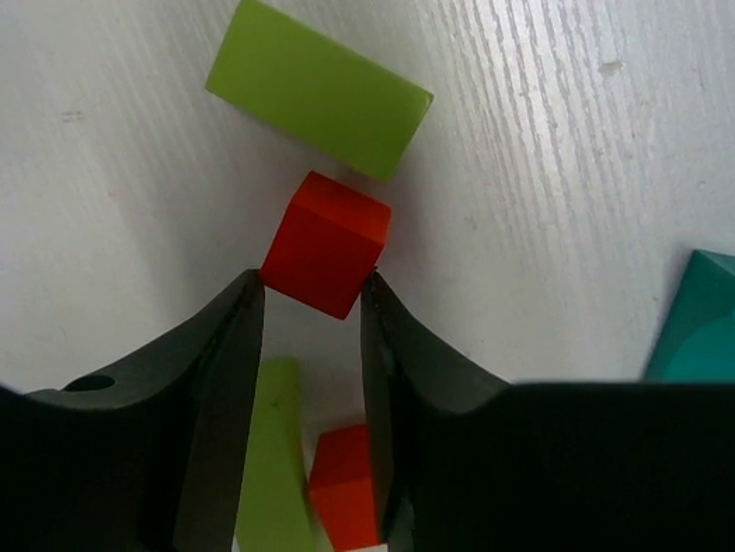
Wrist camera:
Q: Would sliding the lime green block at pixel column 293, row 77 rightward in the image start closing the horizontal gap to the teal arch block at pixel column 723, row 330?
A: yes
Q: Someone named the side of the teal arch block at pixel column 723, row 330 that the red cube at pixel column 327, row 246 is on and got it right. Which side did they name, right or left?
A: left
